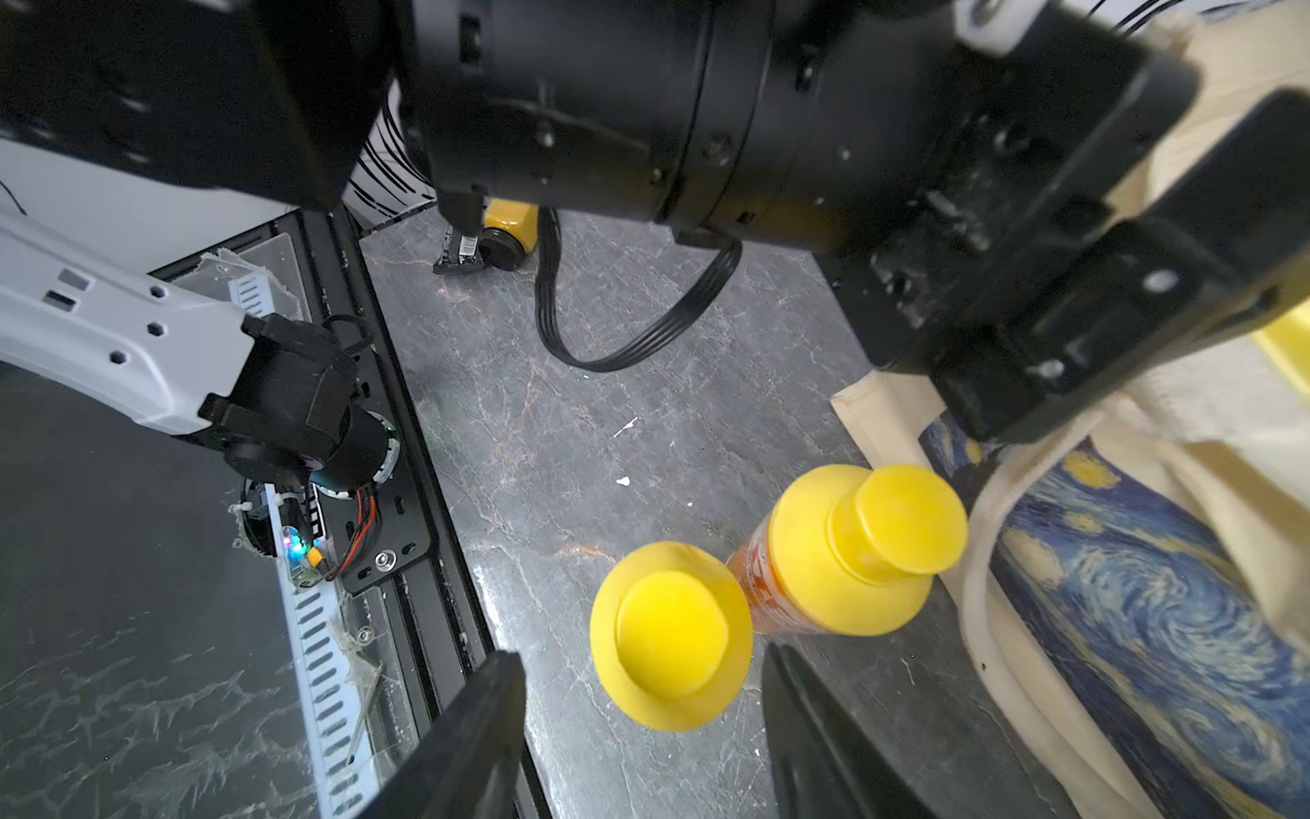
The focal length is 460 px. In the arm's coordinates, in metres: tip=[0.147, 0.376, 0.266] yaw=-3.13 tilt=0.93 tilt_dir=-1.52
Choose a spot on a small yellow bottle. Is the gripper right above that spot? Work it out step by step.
Small yellow bottle: pixel (843, 555)
Going straight down, the gripper lands at: (647, 667)
Offset right in the picture: about 0.057 m
Offset up in the picture: about 0.027 m
Picture right, in the arm's axes = (cos(yaw), sin(yaw)) = (cos(-3.13), sin(-3.13)) = (-1.000, -0.012)
Picture up, in the arm's axes = (-sin(yaw), cos(yaw)) = (0.012, -1.000)
Move = offset right * picture right + offset up * picture up = 0.057 * (-1.000, -0.012) + 0.027 * (0.012, -1.000) = (-0.057, -0.028) m
New position = tip + move = (0.147, 0.376) + (-0.057, -0.028) = (0.090, 0.348) m
Length of the move = sqrt((-0.057)^2 + (-0.028)^2) = 0.064 m
Lined up (within 0.02 m)? 0.064 >= 0.02, so no
